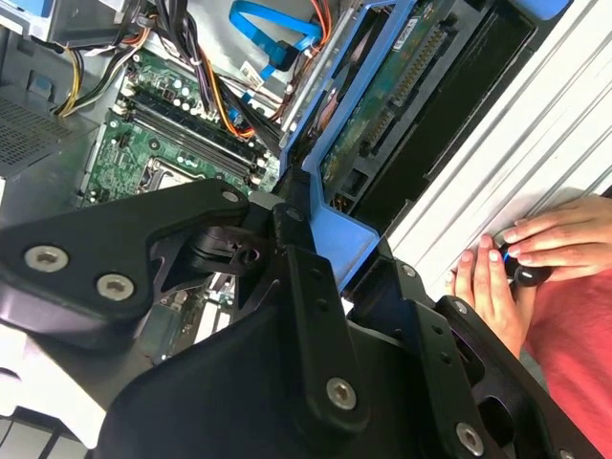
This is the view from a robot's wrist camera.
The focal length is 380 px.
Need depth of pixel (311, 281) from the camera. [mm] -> Pixel (311, 281) sits about 88 mm away.
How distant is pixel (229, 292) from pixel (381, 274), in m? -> It comes to 0.39 m.
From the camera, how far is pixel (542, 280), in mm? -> Roughly 456 mm from the viewpoint.
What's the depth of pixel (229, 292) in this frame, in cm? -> That's 50 cm.
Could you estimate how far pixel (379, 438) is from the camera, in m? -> It's about 0.07 m away.
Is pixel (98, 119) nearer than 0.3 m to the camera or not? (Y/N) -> N.
